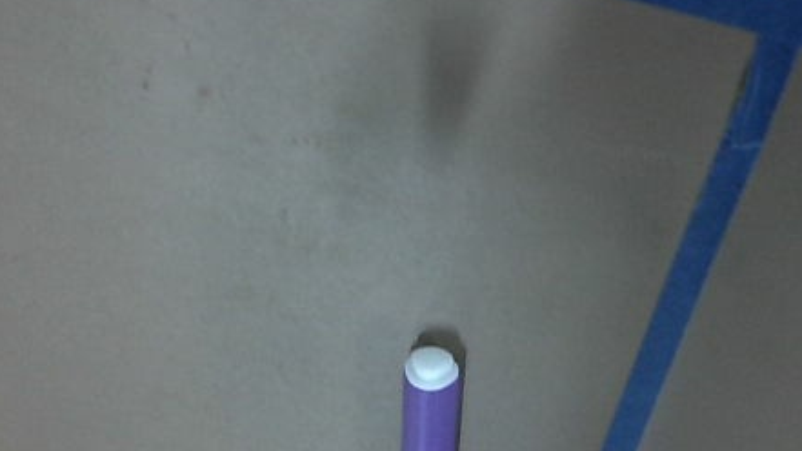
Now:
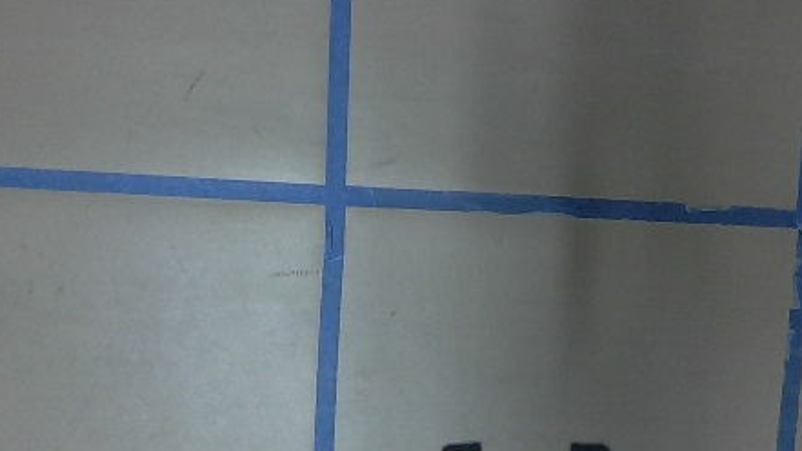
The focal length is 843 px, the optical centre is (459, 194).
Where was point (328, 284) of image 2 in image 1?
[716, 190]
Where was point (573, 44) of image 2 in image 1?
out of view
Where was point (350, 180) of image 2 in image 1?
out of view
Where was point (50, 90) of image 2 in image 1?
out of view
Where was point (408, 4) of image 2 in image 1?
out of view
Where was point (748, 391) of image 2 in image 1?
out of view
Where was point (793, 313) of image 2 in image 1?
out of view
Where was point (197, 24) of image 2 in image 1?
out of view
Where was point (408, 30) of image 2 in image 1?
out of view
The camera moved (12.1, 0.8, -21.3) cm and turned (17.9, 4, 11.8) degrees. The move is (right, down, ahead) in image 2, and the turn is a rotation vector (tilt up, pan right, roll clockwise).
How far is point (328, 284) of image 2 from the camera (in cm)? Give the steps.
In image 1: (716, 190)
Lens distortion: small
With the camera's turn undone = (716, 190) rotated by (-17.9, -4, -11.8) degrees = (683, 408)
Parallax in x = 683 - 328 = 355 px
Pixels from centre = 683 - 459 = 224 px
Depth = (focal length * move right - pixels from centre * move ahead) / parallax = (843 * 12.1 - 224 * (-21.3)) / 355 = (10200.3 - (-4771.2)) / 355 = 14971.5 / 355 = 42.2 cm
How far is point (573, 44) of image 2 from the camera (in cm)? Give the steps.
In image 1: out of view, so can't triangulate
Estimated depth ≈ 41.6 cm
